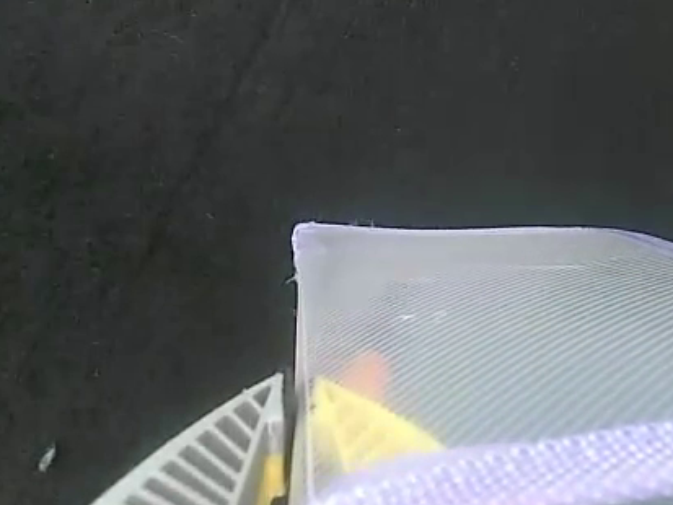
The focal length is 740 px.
Find the distance between point (x=442, y=69) and the camera. Report lengths in centimetres. Roughly is fine. Spell it out.
Twenty-nine centimetres

Tell me the distance between the camera and point (x=540, y=103). Report lengths in centimetres. Roughly is fine. Spell it out.
Twenty-nine centimetres

How far does point (x=352, y=251) lie from the point of view of this shot in centimetres? Roughly is fine. Spell it out.
Twenty-six centimetres

Point (x=352, y=251) and point (x=225, y=440): distance in centimetres? Roughly is fine. Spell it out.
Fifteen centimetres

